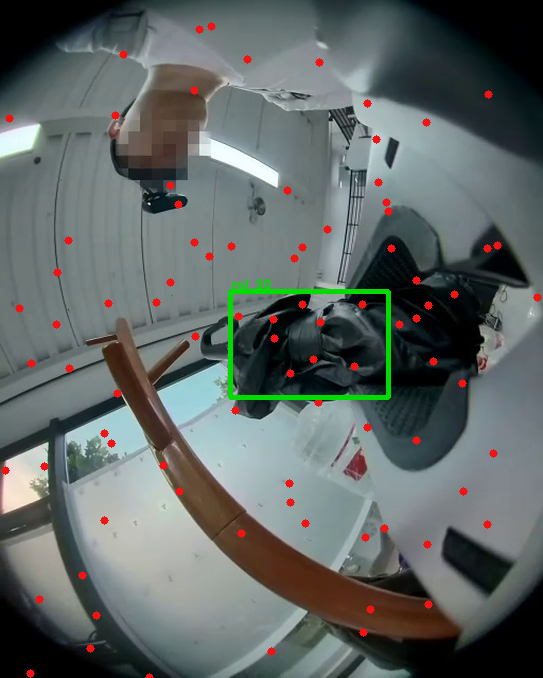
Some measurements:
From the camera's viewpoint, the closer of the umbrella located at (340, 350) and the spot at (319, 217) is the umbrella located at (340, 350).
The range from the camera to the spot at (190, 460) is 0.10 m.
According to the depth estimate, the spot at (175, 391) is 1.26 m from the camera.
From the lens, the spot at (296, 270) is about 2.80 m away.
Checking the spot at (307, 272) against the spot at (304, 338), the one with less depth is the spot at (304, 338).
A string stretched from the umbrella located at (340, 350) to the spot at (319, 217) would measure 3.81 m.
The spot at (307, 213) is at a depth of 2.45 m.
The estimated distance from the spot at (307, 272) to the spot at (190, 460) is 3.33 m.
